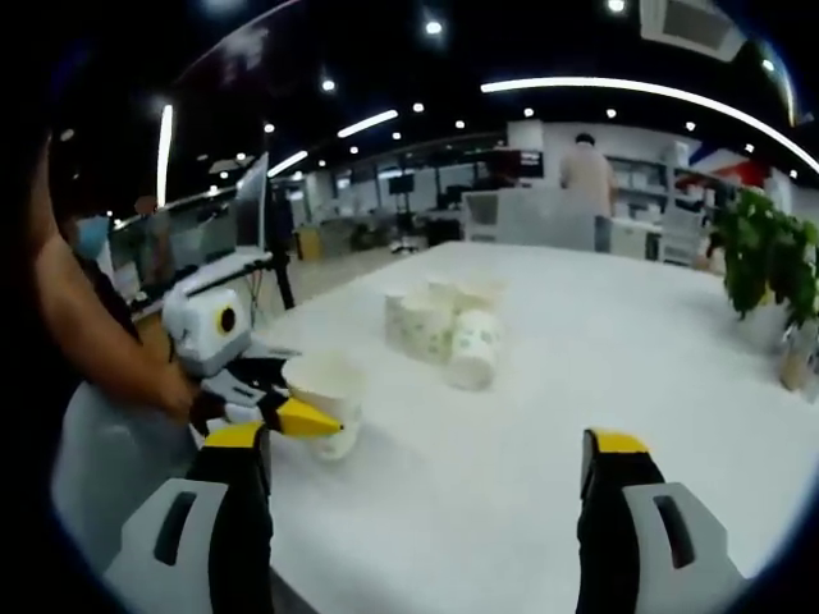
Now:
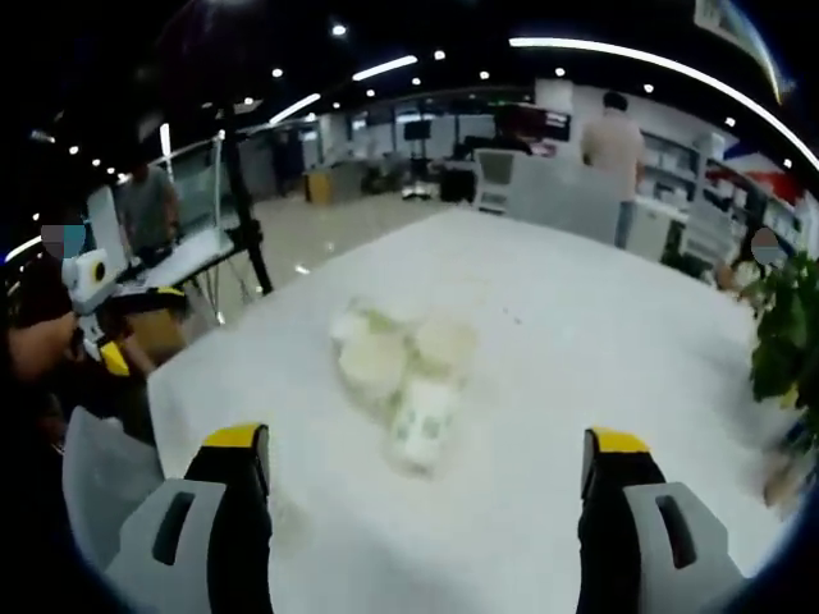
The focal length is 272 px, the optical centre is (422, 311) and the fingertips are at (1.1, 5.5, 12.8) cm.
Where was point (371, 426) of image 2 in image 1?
[428, 366]
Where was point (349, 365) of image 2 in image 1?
[409, 302]
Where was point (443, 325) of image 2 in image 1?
[475, 283]
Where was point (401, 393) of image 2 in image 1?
[452, 332]
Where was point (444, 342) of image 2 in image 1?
[481, 289]
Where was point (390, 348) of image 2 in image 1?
[439, 293]
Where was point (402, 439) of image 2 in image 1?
[465, 347]
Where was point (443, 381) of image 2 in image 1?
[487, 312]
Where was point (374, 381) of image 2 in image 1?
[431, 311]
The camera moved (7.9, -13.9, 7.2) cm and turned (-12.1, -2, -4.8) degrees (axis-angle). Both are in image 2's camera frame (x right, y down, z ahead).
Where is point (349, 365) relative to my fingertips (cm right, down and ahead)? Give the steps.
Match in image 1: (409, 302)
Lens distortion: small
Corrected for the turn = (409, 302) rotated by (12.1, 2, 4.8) degrees = (422, 243)
Parallax in y = 243 - 365 = -122 px
Pixels from centre = 243 - 311 = -68 px
Depth = (focal length * move down - pixels from centre * move ahead) / parallax = (272 * (-13.9) - (-68) * 7.2) / (-122) = (-3780.8 - (-489.6)) / (-122) = -3291.2 / (-122) = 27.0 cm
Right of the camera: about -7.5 cm
Down from the camera: about 5.6 cm
From the fingertips = (right, down, depth) - fingertips = (-7.5, 5.6, 27.0) - (1.1, 5.5, 12.8) = (-8.6, 0.1, 14.2) cm
Would closing now pinch that exact spot? no
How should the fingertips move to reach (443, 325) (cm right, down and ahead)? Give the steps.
Match in image 1: (475, 283)
Lens distortion: small
Corrected for the turn = (475, 283) rotated by (12.1, 2, 4.8) degrees = (492, 228)
Parallax in y = 228 - 325 = -97 px
Pixels from centre = 228 - 311 = -83 px
Depth = (focal length * move down - pixels from centre * move ahead) / parallax = (272 * (-13.9) - (-83) * 7.2) / (-97) = (-3780.8 - (-597.6)) / (-97) = -3183.2 / (-97) = 32.8 cm
Right of the camera = (x - centre x) * depth / focal length = (443 - 422) * 32.8 / 272 = 2.5 cm
Down from the camera = (y - centre y) * depth / focal length = (325 - 311) * 32.8 / 272 = 1.7 cm
From the fingertips = (right, down, depth) - fingertips = (2.5, 1.7, 32.8) - (1.1, 5.5, 12.8) = (1.4, -3.8, 20.0) cm
Would closing now pinch that exact spot? no
